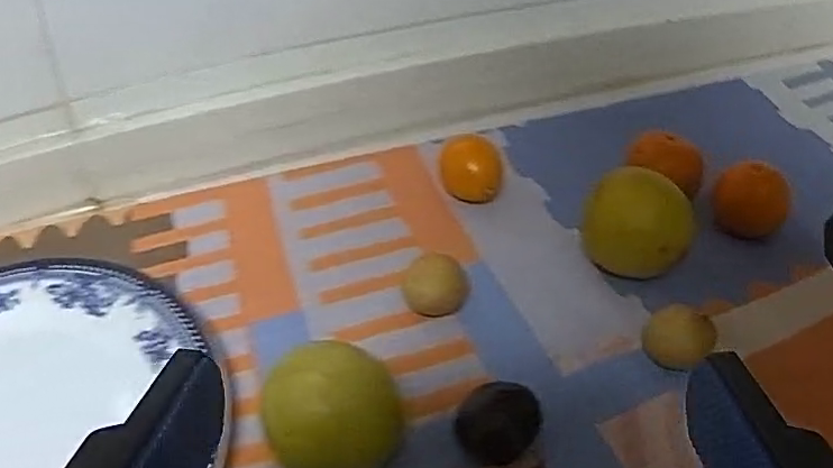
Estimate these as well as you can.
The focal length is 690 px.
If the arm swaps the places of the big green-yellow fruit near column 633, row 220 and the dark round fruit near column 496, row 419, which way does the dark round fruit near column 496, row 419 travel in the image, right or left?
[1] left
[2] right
[2]
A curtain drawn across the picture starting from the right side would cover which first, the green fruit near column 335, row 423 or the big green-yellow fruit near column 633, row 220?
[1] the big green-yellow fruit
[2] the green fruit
[1]
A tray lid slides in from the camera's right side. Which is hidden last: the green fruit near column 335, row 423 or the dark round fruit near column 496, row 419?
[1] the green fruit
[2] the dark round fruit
[1]
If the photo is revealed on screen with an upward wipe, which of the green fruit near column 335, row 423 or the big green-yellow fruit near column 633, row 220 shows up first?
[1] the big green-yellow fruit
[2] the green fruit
[2]
